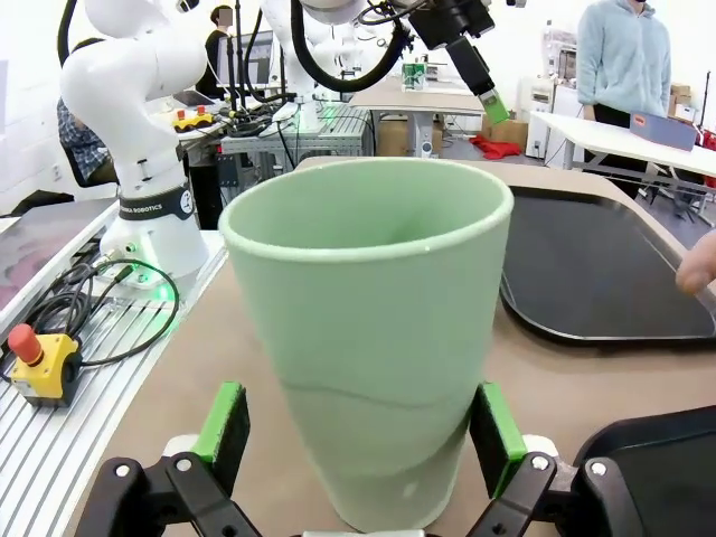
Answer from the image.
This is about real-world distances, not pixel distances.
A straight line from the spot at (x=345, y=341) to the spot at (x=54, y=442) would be 48.0 cm long.
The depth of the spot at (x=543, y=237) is 44.4 cm.
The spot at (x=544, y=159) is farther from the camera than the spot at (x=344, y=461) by 372.6 cm.
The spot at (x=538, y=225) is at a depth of 47.5 cm.
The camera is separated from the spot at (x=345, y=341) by 8.7 cm.
